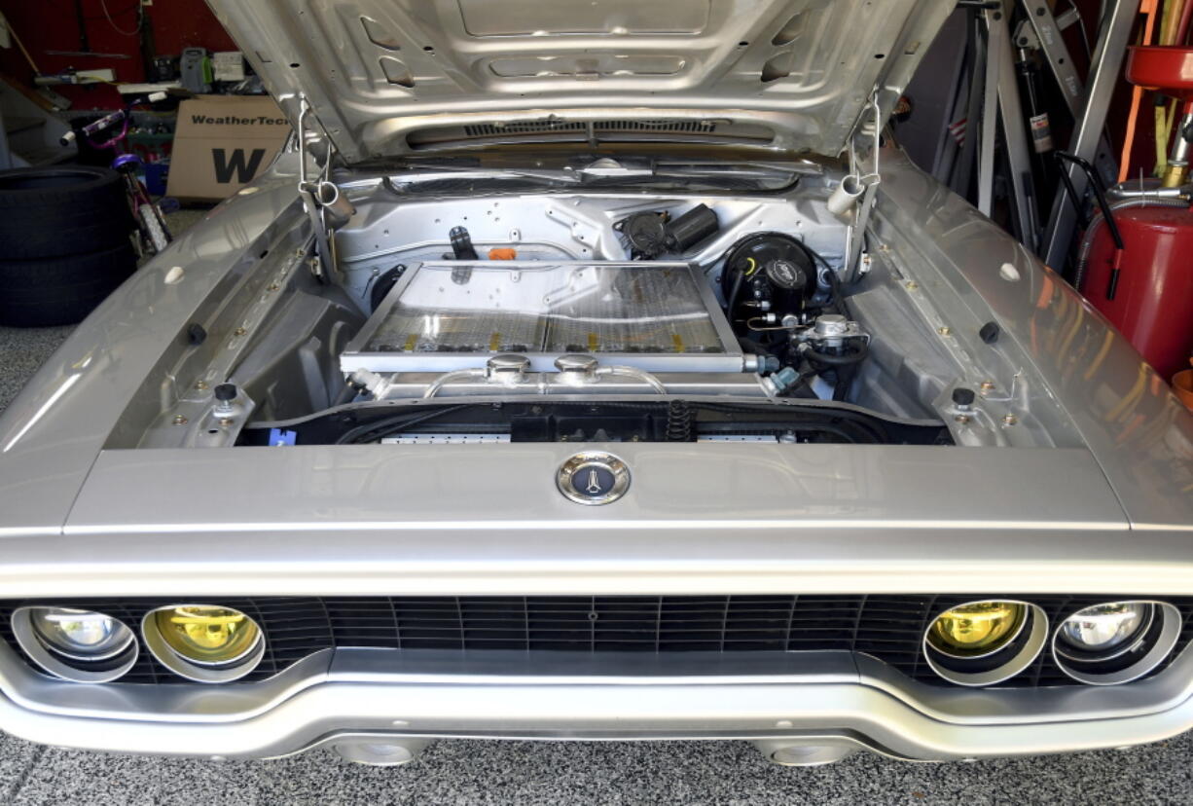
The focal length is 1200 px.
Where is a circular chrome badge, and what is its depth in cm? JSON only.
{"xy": [593, 478], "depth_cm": 142.6}
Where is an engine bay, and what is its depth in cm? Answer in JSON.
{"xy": [575, 326], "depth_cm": 194.1}
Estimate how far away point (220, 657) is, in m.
1.49
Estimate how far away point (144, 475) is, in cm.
144.3
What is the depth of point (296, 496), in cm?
140.8
